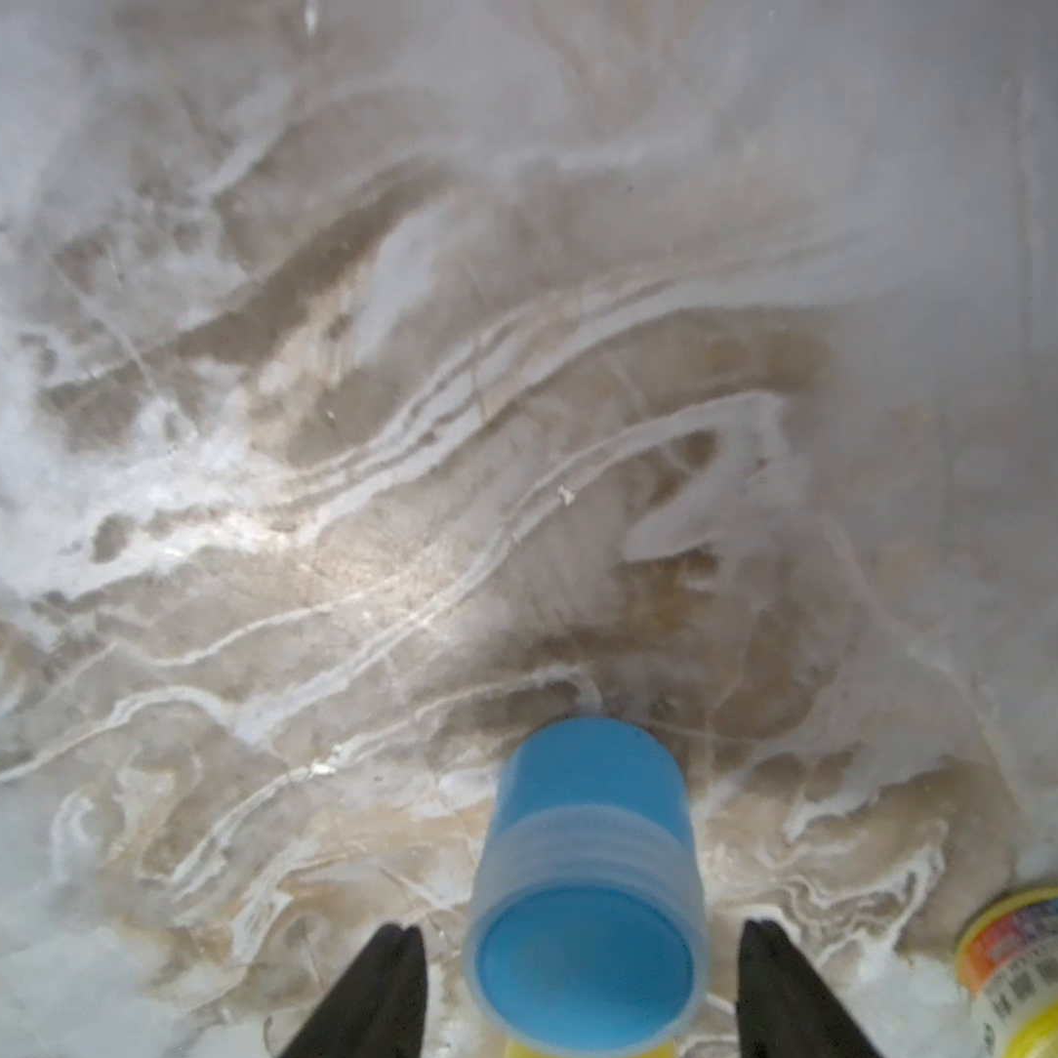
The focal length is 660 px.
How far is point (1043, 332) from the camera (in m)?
0.087
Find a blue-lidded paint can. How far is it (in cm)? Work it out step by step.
Pixel: (586, 937)
Endpoints: (473, 888), (701, 888)
Apparent size = 701 - 473 = 228 px
Actual size ≈ 3.1 cm
Distance from the camera = focal length * actual size / apparent size = 660 * 3.1 / 228 = 9.0 cm
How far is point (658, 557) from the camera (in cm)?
10.2
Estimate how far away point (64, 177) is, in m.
0.085
